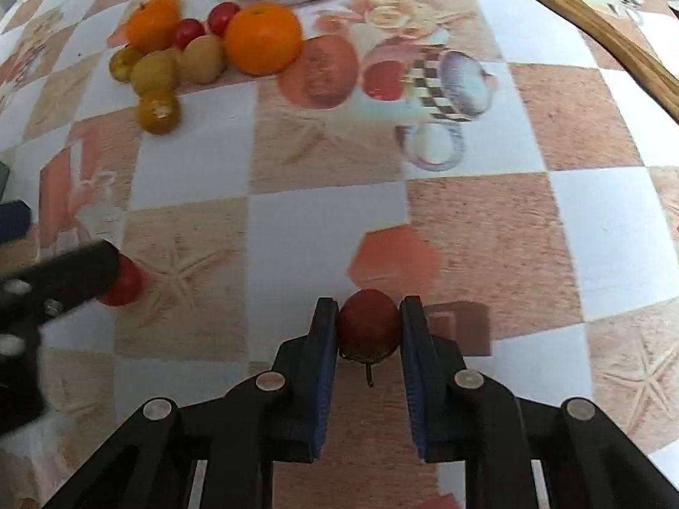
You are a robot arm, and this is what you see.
Test: the dark red fruit width greater than 2 inches?
[a] Yes [b] No
-> [b] No
What's the range from the camera to the dark red fruit?
[a] 17.2 inches [b] 34.1 inches [c] 8.6 inches [d] 4.3 inches
-> [d] 4.3 inches
At what distance from the camera does the long wooden board appear?
[a] 11.6 inches [b] 4.4 inches [c] 18.7 inches [d] 7.2 inches
-> [d] 7.2 inches
